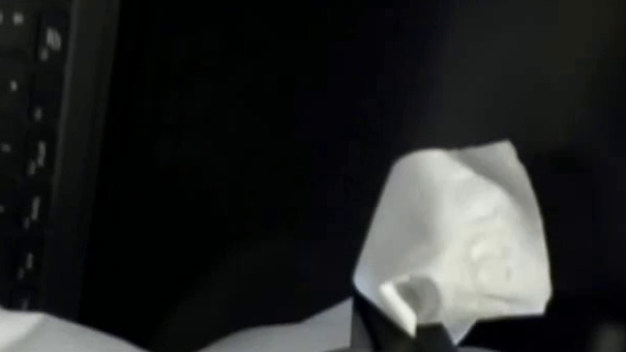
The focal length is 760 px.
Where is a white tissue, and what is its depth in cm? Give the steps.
Position in the image: (453, 257)
Edge pixels: (360, 255), (542, 234)
Size in the image = √((542 − 360)² + (255 − 234)²) = 183 px
Actual size ≈ 3.8 cm
Distance = focal length × actual size ÷ size in the image = 760 × 3.8 ÷ 183 = 15.8 cm
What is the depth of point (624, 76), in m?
0.174
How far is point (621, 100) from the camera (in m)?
0.175
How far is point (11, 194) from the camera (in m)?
0.237
